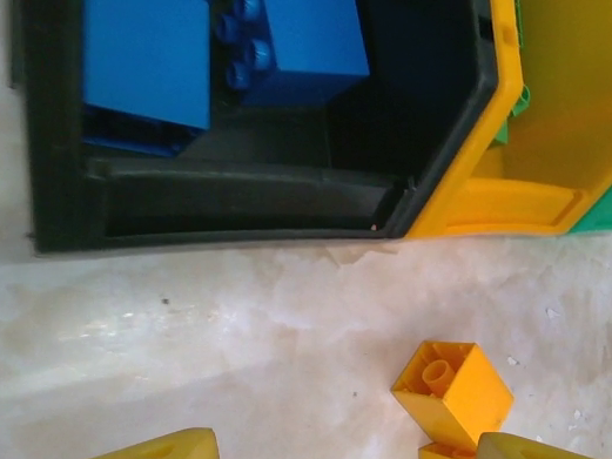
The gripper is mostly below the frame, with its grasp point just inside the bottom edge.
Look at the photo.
TCP to the black container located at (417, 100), side/vertical/depth components?
A: 2.3 cm left; 6.0 cm down; 9.7 cm forward B: 2.3 cm right; 6.0 cm down; 9.7 cm forward C: 2.3 cm right; 6.0 cm up; 9.7 cm forward D: 2.3 cm left; 6.0 cm up; 9.7 cm forward
C
